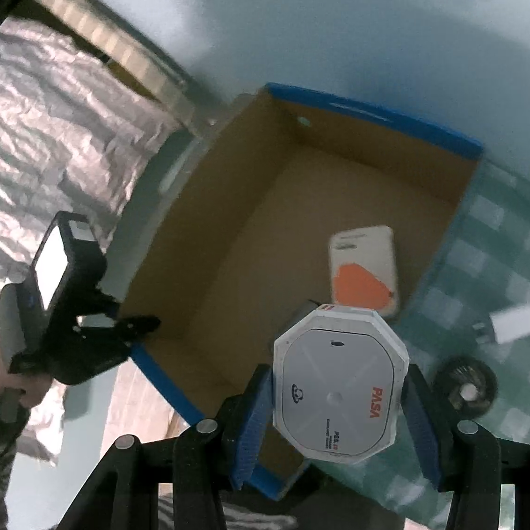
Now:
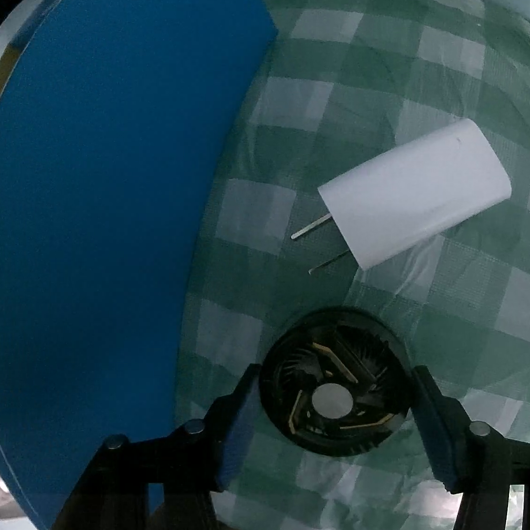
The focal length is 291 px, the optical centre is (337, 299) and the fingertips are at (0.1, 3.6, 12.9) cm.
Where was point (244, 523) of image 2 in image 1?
[363, 480]
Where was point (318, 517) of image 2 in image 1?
[418, 476]
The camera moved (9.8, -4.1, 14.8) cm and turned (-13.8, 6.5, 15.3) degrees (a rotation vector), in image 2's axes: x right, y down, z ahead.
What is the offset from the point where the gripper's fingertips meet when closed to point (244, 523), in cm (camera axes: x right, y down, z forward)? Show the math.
Match in image 1: (363, 480)
Lens distortion: too large to triangulate
Depth ≈ 14.9 cm
Right of the camera ≈ -6.5 cm
Down from the camera ≈ 15.5 cm
From the fingertips = (right, down, depth) - fingertips = (-6.5, 15.5, 14.9) - (0.1, 3.6, 12.9) = (-6.6, 11.9, 2.0) cm
Between the fingers? no
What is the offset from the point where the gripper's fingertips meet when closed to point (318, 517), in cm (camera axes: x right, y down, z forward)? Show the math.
Match in image 1: (418, 476)
Lens distortion: too large to triangulate
Depth ≈ 13.9 cm
Right of the camera ≈ -1.1 cm
Down from the camera ≈ 13.1 cm
From the fingertips = (right, down, depth) - fingertips = (-1.1, 13.1, 13.9) - (0.1, 3.6, 12.9) = (-1.2, 9.5, 1.0) cm
Between the fingers? no
